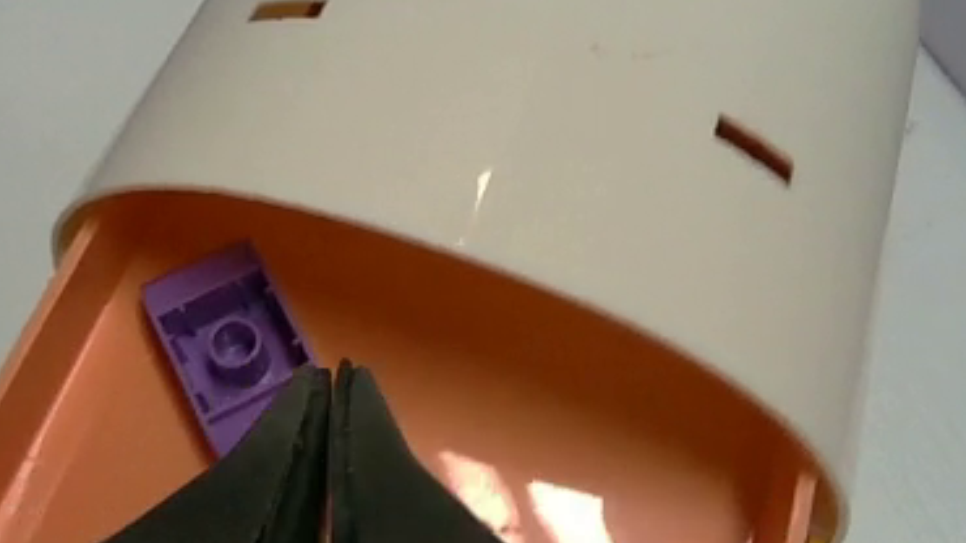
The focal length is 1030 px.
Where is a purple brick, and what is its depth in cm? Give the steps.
Pixel: (223, 322)
Edges: (179, 372), (289, 317)
Apparent size = sqrt((289 - 179)^2 + (372 - 317)^2) = 123 px
Physical size: about 3.1 cm
Distance = focal length * physical size / apparent size = 1030 * 3.1 / 123 = 26.0 cm
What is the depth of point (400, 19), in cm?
23.4
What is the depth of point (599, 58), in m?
0.228
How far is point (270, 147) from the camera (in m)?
0.220
